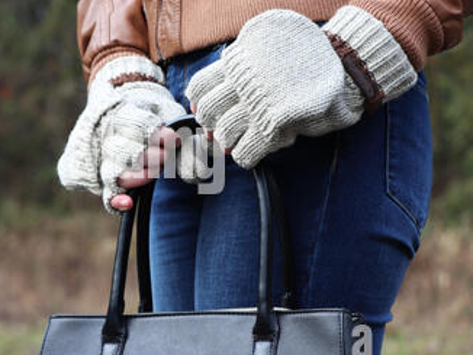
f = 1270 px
Give me a length estimate for the cream knit fingerless glove @ (x=296, y=81). Tell me briefly.

Probably 22 cm.

